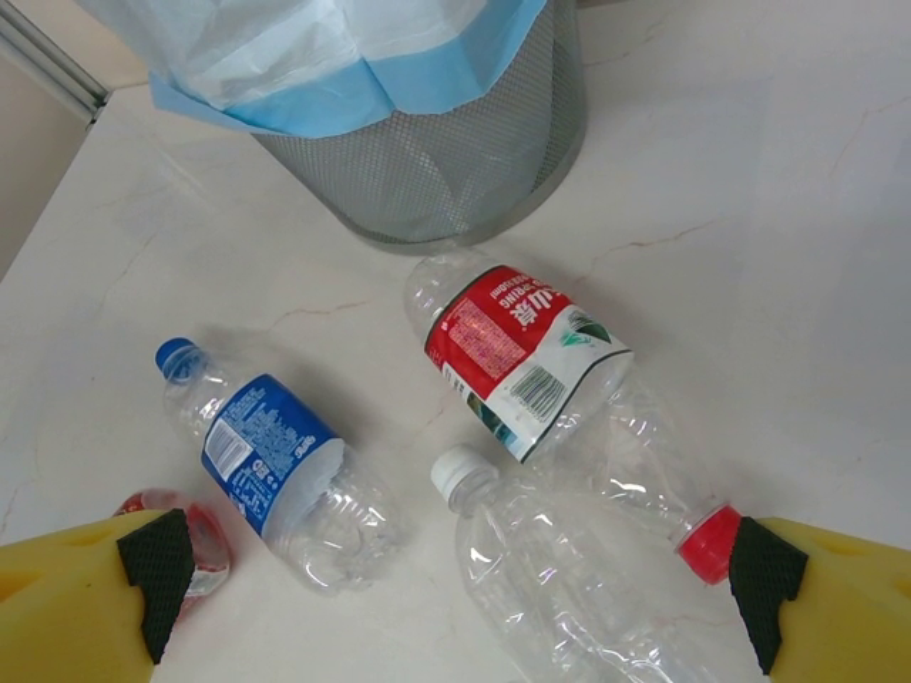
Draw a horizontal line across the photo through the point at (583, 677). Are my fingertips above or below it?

above

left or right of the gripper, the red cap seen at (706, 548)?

right

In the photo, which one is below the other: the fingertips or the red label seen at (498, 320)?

the fingertips

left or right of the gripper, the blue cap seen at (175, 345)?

left

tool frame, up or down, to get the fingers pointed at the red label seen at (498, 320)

down

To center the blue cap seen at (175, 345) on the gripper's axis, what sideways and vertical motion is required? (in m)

0.202 left and 0.108 down

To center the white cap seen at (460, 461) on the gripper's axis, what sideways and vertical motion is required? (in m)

0.001 right and 0.116 down

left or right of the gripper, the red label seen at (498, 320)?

right

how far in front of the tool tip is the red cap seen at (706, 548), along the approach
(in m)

0.099

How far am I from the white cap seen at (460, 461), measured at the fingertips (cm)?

20.2

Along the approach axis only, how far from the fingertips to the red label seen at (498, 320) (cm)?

21.2

